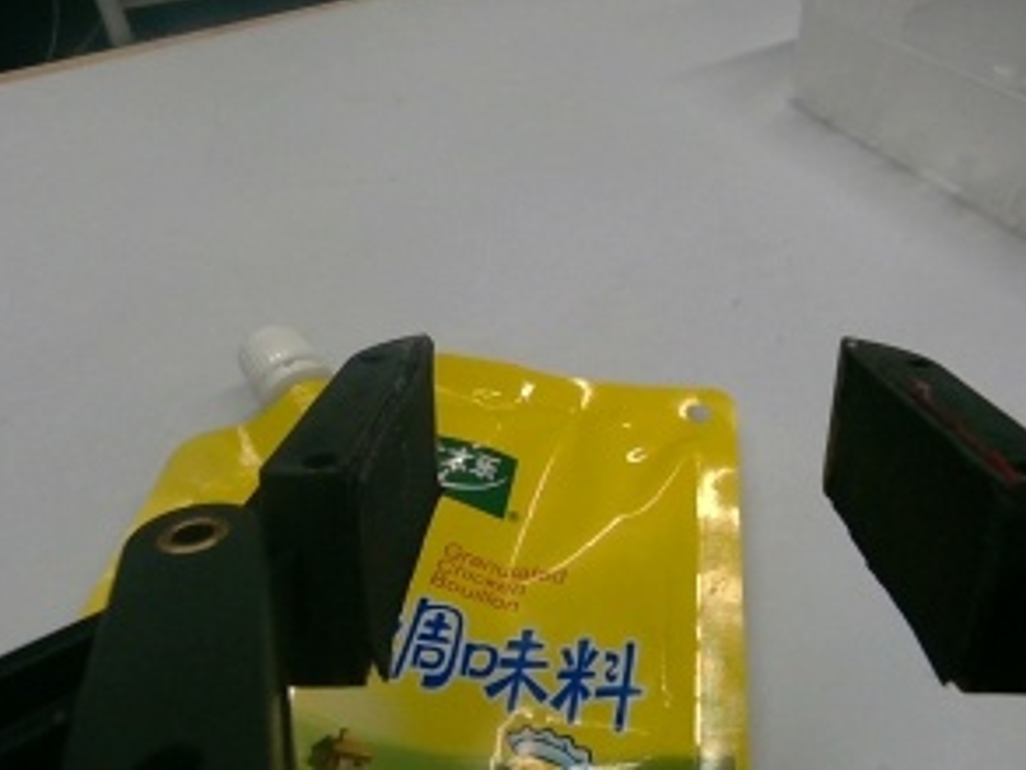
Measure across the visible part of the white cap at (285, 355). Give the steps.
True size ≈ 1.9 cm
Endpoints: (247, 373), (308, 346)
Size in the image = √((308 − 247)² + (373 − 346)²) = 67 px
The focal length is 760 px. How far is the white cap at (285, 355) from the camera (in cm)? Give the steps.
Distance = focal length × true size ÷ size in the image = 760 × 1.9 ÷ 67 = 21.6 cm
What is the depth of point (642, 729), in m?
0.163
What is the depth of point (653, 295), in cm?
27.7
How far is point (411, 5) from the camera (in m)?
0.458
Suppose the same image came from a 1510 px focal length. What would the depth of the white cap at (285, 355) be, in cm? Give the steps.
Distance = focal length × true size ÷ size in the image = 1510 × 1.9 ÷ 67 = 42.8 cm
